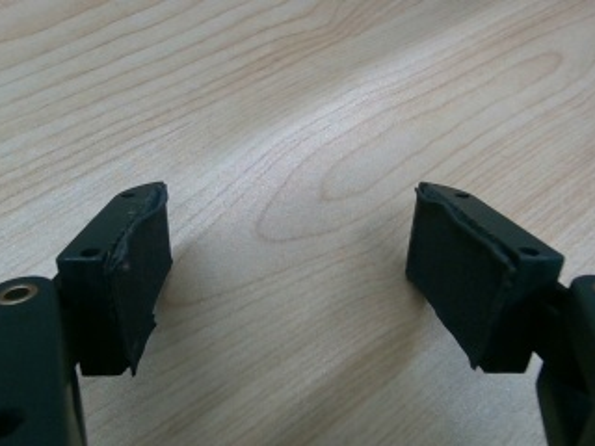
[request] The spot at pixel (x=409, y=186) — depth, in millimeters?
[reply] Approximately 121 mm
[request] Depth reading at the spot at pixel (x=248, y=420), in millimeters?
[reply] Approximately 90 mm
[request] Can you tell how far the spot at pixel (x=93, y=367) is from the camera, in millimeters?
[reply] Approximately 69 mm
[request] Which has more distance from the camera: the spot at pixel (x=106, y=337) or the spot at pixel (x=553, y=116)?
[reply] The spot at pixel (x=553, y=116)
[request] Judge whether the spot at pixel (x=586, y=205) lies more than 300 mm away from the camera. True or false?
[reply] False
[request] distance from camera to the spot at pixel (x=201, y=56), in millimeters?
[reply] Approximately 137 mm
